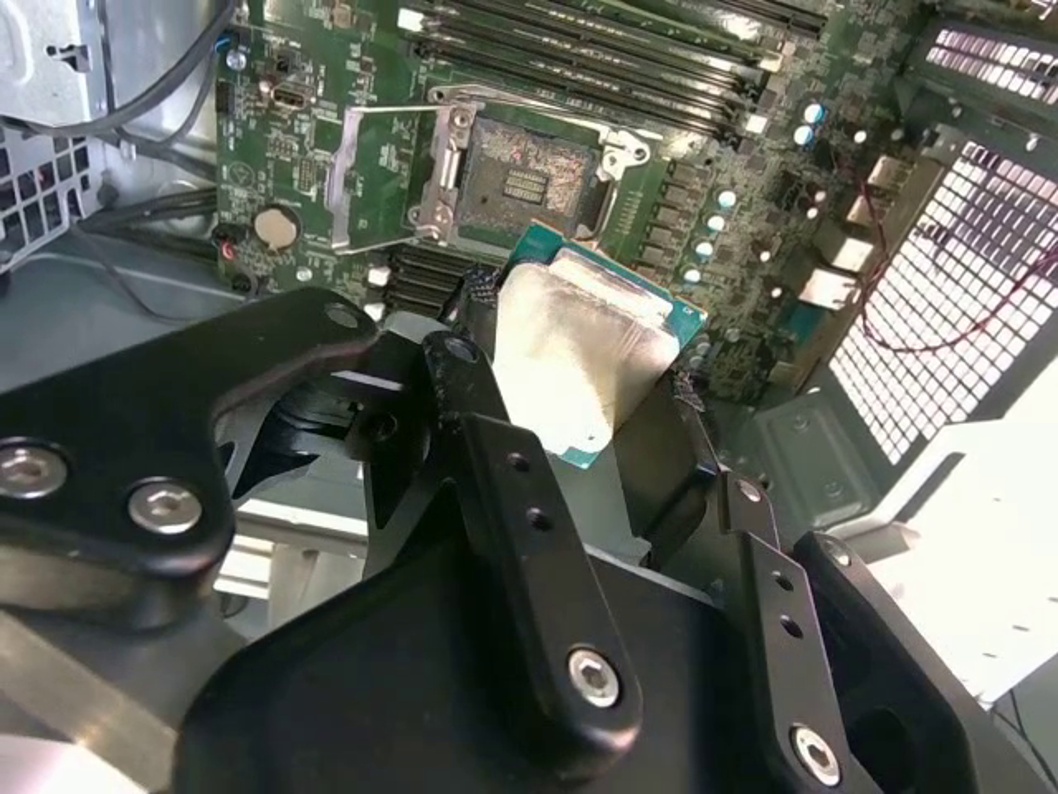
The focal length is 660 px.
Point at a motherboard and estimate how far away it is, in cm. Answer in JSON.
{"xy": [688, 136], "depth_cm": 29.3}
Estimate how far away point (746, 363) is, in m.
0.363
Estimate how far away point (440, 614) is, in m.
0.070
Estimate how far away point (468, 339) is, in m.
0.122
